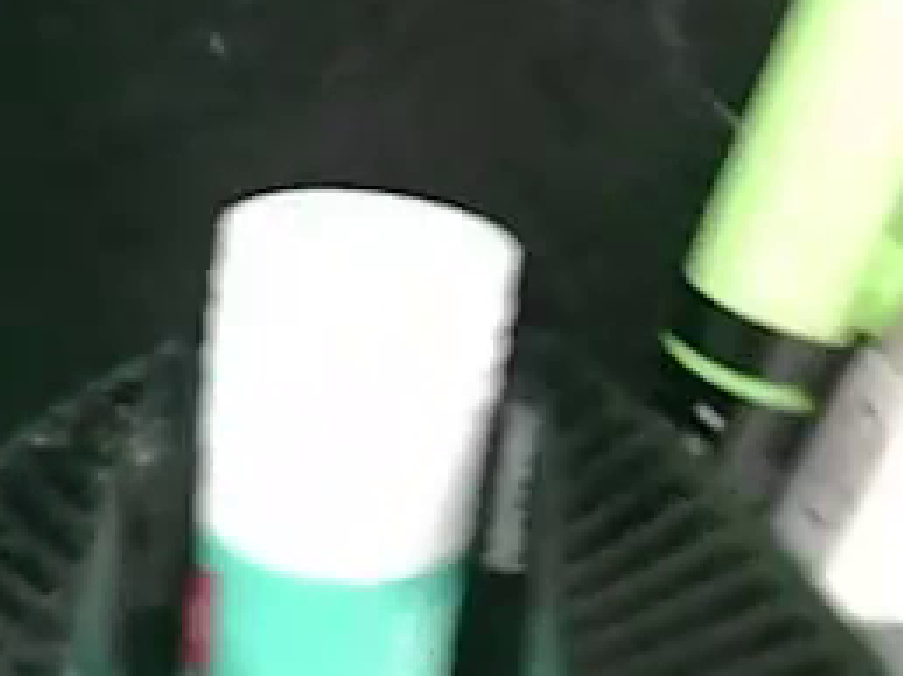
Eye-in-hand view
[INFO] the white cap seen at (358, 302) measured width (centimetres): 2.1
